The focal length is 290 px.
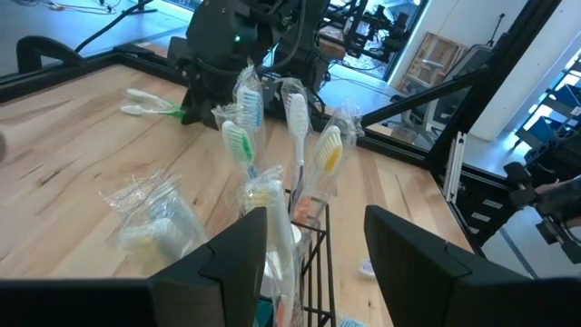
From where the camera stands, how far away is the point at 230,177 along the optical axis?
1.391ft

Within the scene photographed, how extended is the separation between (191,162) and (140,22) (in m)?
3.997

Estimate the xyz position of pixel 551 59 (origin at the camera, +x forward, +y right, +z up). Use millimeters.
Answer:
(3434, 3062, 1260)

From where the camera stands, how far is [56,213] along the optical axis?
0.949 ft

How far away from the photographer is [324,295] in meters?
0.309

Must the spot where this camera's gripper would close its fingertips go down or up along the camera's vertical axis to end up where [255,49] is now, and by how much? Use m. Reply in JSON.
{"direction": "up", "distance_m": 0.175}

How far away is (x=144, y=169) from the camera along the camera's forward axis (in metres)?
0.380

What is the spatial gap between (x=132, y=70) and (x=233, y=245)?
2.175ft

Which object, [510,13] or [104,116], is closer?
[104,116]

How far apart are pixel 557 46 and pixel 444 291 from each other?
471.5 centimetres

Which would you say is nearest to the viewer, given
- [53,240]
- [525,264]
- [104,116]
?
[53,240]

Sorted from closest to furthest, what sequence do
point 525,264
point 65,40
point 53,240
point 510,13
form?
1. point 53,240
2. point 525,264
3. point 65,40
4. point 510,13

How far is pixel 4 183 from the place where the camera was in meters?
0.298

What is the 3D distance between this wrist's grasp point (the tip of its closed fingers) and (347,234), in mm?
310

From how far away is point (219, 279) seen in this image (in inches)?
2.24

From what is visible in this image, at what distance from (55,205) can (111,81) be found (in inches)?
13.06

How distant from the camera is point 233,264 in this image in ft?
0.209

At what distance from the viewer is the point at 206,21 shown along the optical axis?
0.339m

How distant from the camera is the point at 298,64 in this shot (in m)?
0.569

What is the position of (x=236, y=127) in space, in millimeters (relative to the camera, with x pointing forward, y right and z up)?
(181, -34, 24)

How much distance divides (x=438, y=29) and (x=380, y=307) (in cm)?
445.2

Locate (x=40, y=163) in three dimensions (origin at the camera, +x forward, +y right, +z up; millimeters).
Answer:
(334, -290, 3)

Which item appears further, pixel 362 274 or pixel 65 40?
pixel 65 40

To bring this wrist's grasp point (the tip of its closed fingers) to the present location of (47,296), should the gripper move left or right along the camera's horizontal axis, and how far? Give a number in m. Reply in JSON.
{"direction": "left", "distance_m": 0.039}

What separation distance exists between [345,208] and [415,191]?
0.196 meters

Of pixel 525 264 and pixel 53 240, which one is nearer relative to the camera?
pixel 53 240

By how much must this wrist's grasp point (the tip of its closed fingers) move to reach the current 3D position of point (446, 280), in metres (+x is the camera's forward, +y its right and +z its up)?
(-0.049, 0.022, -0.004)
